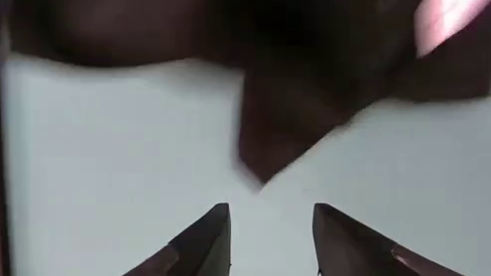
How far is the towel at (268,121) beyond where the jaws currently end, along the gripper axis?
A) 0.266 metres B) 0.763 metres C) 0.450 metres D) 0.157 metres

D

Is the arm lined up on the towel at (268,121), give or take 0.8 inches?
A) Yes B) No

A

